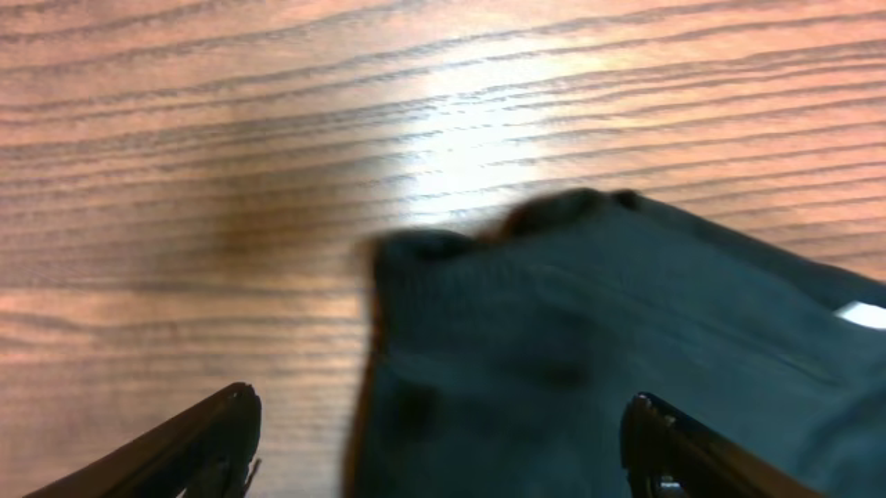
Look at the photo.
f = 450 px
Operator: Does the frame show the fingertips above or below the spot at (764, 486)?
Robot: Above
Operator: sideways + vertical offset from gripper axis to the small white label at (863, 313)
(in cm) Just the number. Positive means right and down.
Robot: 15.9, 2.3
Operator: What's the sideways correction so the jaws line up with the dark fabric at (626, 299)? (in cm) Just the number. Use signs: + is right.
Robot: 6.5
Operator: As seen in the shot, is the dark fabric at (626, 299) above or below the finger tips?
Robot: Above
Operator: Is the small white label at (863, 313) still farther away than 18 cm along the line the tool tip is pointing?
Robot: No
